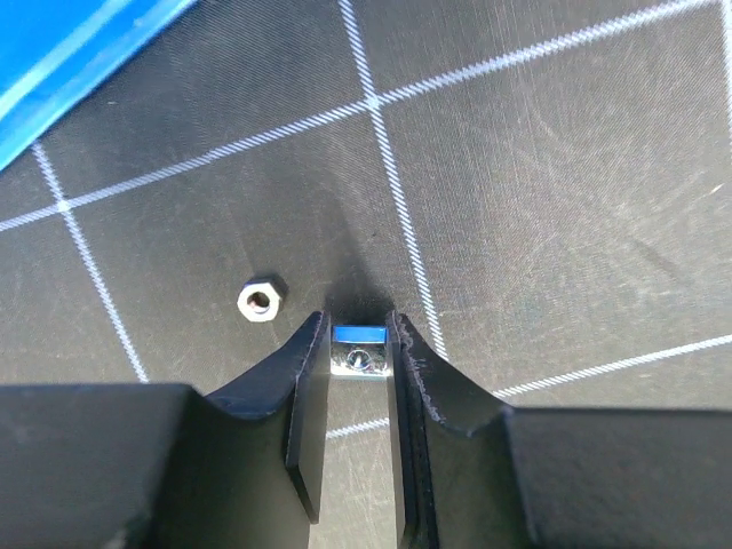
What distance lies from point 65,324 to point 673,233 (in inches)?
8.37

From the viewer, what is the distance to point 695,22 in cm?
12.8

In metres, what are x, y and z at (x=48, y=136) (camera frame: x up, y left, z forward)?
(0.045, 0.104, 0.144)

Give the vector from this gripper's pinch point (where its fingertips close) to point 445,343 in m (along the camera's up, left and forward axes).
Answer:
(-0.007, -0.030, 0.008)

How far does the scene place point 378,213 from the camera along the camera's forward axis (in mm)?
147

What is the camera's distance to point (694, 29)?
12.9 centimetres

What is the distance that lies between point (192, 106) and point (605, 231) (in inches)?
5.45

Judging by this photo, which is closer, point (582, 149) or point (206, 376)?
point (582, 149)

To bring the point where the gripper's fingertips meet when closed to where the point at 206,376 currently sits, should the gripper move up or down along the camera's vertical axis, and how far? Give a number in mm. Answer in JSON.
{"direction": "down", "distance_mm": 20}

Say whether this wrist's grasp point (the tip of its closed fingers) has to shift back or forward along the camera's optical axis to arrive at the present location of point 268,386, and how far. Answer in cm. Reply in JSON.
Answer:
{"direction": "back", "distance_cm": 6.4}

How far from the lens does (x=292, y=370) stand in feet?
0.31

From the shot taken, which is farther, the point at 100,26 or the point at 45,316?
the point at 45,316

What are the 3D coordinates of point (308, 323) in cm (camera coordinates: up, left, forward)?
(-1.4, 1.8, 13.2)

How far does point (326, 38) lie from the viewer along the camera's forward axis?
0.13 meters

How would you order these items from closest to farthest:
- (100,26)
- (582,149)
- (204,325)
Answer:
(100,26), (582,149), (204,325)

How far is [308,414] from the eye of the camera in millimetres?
93

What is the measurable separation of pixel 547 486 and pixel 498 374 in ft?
0.45

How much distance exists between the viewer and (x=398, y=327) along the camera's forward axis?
12.9cm

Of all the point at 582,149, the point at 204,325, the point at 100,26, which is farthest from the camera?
the point at 204,325

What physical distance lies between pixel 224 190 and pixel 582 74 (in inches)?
4.60

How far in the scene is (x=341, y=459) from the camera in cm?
17.2

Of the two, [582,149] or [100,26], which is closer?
[100,26]

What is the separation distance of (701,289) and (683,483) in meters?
0.15

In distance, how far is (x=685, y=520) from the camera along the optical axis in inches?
1.13

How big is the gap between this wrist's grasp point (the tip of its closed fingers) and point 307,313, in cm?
2.0

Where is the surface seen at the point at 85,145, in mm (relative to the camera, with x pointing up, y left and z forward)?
(42, 92, 145)

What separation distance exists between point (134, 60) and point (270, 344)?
0.334ft
